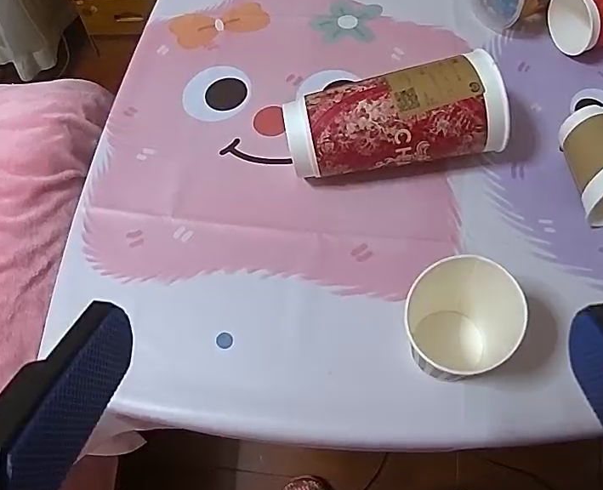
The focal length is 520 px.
| camera-to-point [392, 230] distance | 0.425 metres. |
| direct distance point [548, 332]–point [447, 430] | 0.111 metres. |
| d(point [364, 432], point [315, 234]) | 0.163 metres. |
| more remote of point [550, 47] and point [196, 305] | Point [550, 47]. |
| sensor-to-point [447, 430] distance | 0.352 metres. |
